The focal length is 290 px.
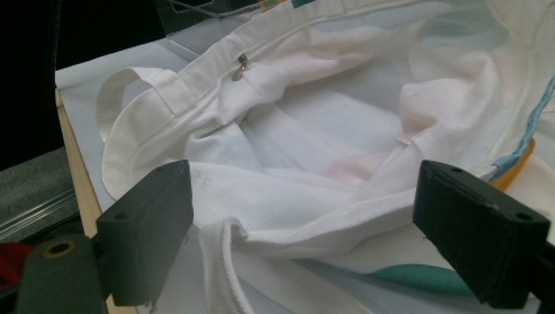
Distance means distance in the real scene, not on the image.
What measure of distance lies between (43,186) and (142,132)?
1385mm

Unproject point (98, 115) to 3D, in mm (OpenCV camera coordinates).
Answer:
(-163, -37, 258)

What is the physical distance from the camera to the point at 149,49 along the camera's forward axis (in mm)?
495

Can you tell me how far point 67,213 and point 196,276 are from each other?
1228 mm

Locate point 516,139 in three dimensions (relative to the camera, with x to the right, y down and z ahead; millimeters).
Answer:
(120, -9, 141)

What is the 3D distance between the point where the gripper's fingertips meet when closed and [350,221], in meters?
0.041

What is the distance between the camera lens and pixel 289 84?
302 millimetres

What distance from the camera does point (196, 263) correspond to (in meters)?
0.179

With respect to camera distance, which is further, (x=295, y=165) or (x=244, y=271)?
(x=295, y=165)

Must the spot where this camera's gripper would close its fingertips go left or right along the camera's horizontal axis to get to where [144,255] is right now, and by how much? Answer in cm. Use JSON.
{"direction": "left", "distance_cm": 3.9}

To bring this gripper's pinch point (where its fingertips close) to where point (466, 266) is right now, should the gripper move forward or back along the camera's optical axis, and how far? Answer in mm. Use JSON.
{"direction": "back", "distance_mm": 37}

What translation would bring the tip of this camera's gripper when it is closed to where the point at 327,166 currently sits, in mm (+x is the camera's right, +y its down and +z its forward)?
(30, 1, 103)

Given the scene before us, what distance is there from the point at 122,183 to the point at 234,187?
0.235 ft

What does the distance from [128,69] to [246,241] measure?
0.180 m

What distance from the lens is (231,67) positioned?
0.274 meters

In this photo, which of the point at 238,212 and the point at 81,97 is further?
the point at 81,97

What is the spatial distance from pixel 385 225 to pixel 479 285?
0.237ft

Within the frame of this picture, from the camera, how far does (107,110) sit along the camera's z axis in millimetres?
257

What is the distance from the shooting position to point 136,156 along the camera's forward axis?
0.202 m

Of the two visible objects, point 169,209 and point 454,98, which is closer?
point 169,209

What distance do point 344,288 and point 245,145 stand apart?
12.0 centimetres

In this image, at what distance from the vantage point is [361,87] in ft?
1.024

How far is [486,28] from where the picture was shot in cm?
21.2

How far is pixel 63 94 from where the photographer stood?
39.9 centimetres

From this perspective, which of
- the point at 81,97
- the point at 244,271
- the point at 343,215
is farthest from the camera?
the point at 81,97

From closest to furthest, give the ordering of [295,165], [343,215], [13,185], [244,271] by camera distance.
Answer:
[343,215] < [244,271] < [295,165] < [13,185]

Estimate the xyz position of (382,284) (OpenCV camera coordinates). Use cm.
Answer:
(5.9, 7.1, 15.7)
